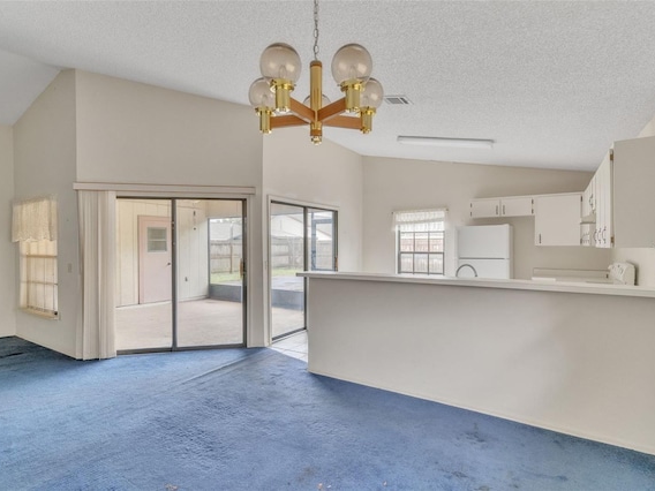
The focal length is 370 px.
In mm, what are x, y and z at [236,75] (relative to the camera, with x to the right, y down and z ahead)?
(-910, -1708, 3654)

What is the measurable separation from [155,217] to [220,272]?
108 centimetres

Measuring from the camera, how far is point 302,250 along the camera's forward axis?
215 inches

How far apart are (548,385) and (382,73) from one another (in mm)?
2644

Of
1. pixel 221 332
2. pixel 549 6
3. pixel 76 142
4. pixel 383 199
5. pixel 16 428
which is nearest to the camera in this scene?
pixel 549 6

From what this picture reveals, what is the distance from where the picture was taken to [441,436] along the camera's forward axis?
2564 mm

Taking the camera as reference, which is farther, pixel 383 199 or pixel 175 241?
pixel 383 199

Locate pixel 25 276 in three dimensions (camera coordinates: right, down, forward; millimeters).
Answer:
(-4387, 444, 5242)

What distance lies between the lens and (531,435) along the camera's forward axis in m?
2.58

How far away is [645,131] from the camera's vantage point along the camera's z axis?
3.08 metres

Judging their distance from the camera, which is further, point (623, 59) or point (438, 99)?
point (438, 99)

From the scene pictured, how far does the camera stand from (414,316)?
320cm

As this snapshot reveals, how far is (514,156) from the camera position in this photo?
487 centimetres

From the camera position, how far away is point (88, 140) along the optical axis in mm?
4151

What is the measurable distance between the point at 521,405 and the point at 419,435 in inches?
33.2

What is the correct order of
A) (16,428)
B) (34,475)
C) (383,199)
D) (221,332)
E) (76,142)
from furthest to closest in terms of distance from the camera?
1. (383,199)
2. (221,332)
3. (76,142)
4. (16,428)
5. (34,475)

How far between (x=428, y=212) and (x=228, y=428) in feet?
15.6

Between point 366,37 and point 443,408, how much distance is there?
286cm

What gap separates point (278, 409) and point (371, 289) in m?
1.31

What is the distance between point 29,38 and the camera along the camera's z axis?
135 inches

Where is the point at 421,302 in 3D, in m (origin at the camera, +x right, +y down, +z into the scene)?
(0.81, 0.49, 3.17)

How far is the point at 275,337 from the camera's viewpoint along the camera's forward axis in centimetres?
500

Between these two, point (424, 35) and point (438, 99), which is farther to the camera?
point (438, 99)
